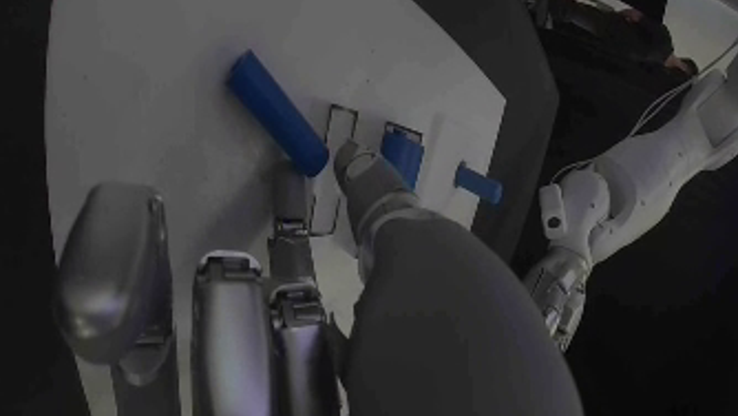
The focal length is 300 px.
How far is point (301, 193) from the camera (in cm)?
13.6
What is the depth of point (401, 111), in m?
0.185
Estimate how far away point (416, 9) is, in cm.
16.4
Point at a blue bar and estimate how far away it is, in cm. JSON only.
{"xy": [250, 82], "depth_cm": 10.3}
